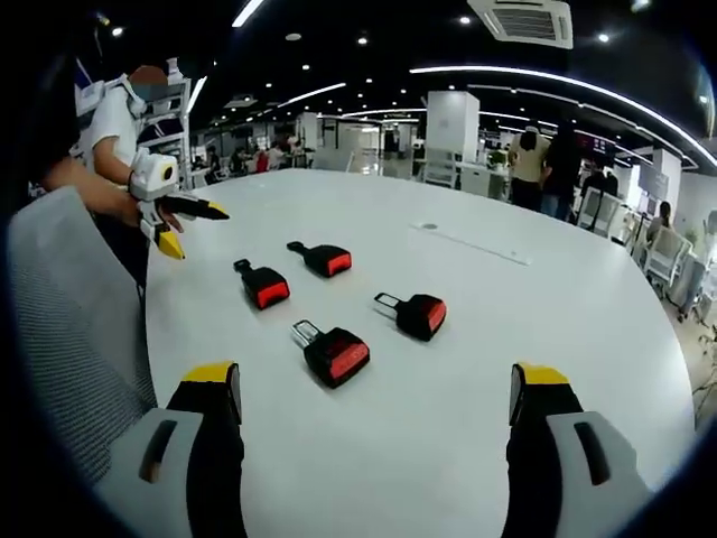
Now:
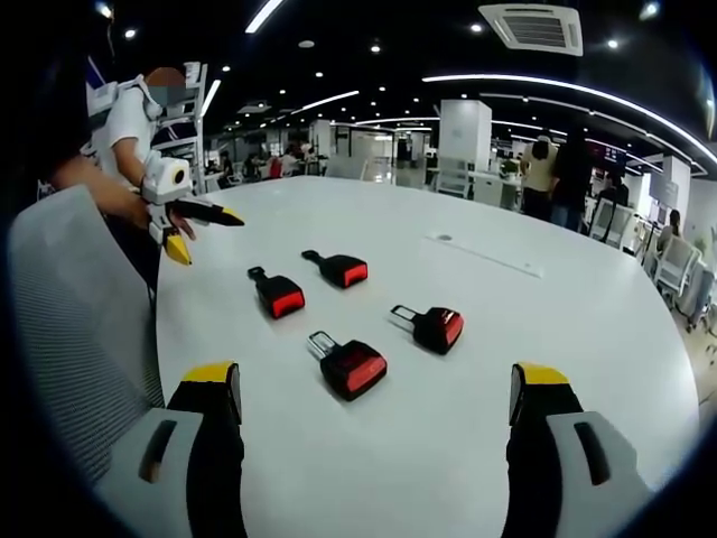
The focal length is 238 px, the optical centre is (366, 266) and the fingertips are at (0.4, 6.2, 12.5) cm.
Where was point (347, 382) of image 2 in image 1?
[330, 369]
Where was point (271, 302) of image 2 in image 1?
[256, 293]
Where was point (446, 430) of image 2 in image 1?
[431, 418]
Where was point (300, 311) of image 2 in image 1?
[285, 301]
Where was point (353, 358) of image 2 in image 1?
[336, 345]
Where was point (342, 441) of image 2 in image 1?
[327, 429]
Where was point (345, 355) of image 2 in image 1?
[329, 343]
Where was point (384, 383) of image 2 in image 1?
[368, 370]
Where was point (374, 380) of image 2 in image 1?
[357, 367]
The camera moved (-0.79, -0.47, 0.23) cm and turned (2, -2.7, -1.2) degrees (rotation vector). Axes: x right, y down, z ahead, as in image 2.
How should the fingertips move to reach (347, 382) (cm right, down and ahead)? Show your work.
Match in image 1: (330, 369)
Lens distortion: small
Without the rotation = (330, 369) rotated by (-2, 2.7, 1.2) degrees = (339, 378)
Shift in x = 339 - 347 = -8 px, too small to triangulate
Depth ~ 19.1 cm
Right of the camera ~ -1.7 cm
Down from the camera ~ 10.1 cm
From the fingertips = (right, down, depth) - fingertips = (-1.7, 10.1, 19.1) - (0.4, 6.2, 12.5) = (-2.1, 3.9, 6.6) cm
Would closing now pinch that exact spot? no
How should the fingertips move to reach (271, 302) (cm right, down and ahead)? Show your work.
Match in image 1: (256, 293)
Lens distortion: small
Without the rotation = (256, 293) rotated by (-2, 2.7, 1.2) degrees = (268, 299)
Shift in x = 268 - 271 = -3 px, too small to triangulate
Depth ~ 28.5 cm
Right of the camera ~ -12.1 cm
Down from the camera ~ 4.5 cm
From the fingertips = (right, down, depth) - fingertips = (-12.1, 4.5, 28.5) - (0.4, 6.2, 12.5) = (-12.5, -1.7, 16.0) cm
Would closing now pinch that exact spot? no
